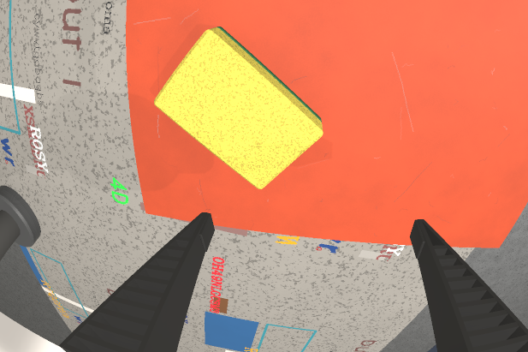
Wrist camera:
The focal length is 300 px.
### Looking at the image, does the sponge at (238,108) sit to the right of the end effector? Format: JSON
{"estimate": false}

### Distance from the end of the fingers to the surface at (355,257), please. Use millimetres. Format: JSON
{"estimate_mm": 146}

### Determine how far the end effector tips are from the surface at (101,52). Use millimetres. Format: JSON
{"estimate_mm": 197}

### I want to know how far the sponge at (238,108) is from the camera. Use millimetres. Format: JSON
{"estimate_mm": 176}

